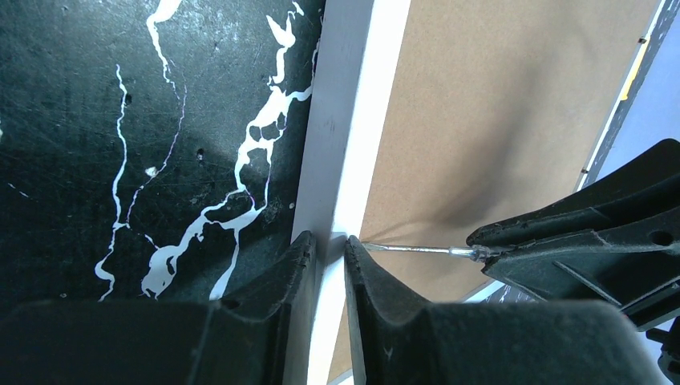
depth at the spot at pixel <638, 77> = 54 cm
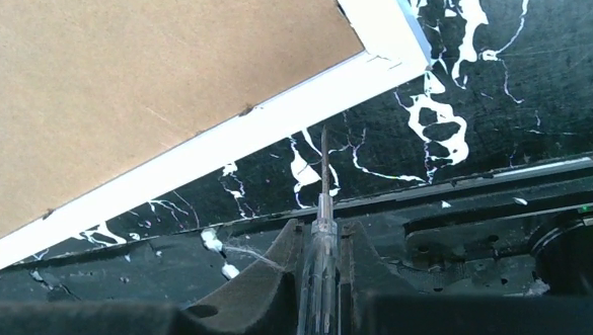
depth at the spot at pixel <184, 277> = 33 cm
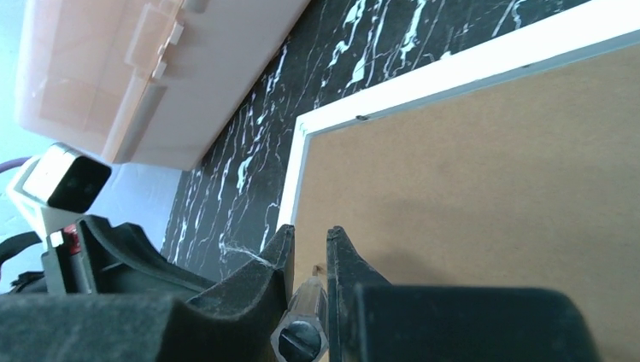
depth at the spot at pixel <626, 282> = 10 cm
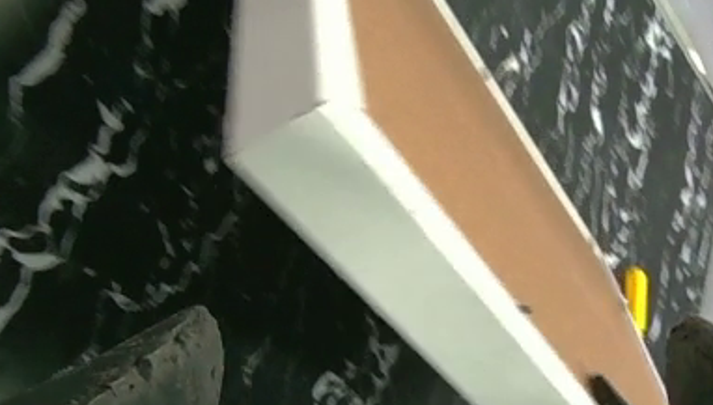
depth at the spot at pixel <279, 374> = 45 cm
